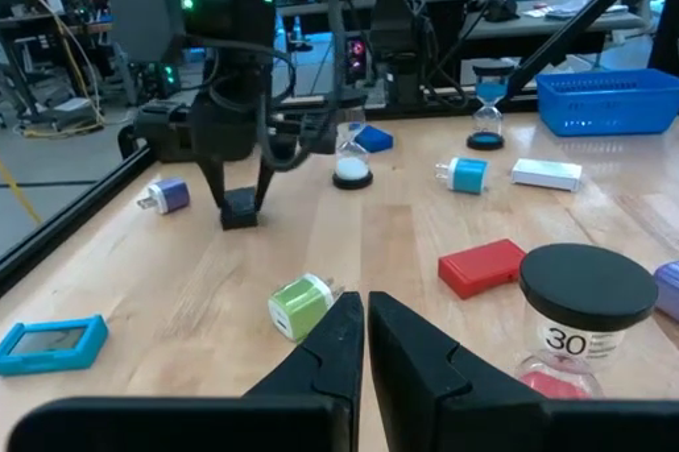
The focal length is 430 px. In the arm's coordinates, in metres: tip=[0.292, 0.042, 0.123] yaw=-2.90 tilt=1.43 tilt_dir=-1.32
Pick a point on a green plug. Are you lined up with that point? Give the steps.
Green plug: at (301, 306)
Going straight down, the gripper lands: below the picture
Gap right in the picture ≈ -0.034 m
Gap up in the picture ≈ 0.128 m
Picture right, in the arm's axes = (cos(yaw), sin(yaw)) = (cos(-2.90), sin(-2.90)) = (-0.971, -0.239)
Picture up, in the arm's axes = (-sin(yaw), cos(yaw)) = (0.239, -0.971)
Move = gap right × picture right + gap up × picture up = -0.034 × (-0.971, -0.239) + 0.128 × (0.239, -0.971) = (0.064, -0.116) m
Goal = tip + move = (0.292, 0.042) + (0.064, -0.116) = (0.356, -0.074) m
Length of the move = √(0.064² + (-0.116)²) = 0.132 m
Lined up (within 0.02 m)? 0.132 ≥ 0.02, so no
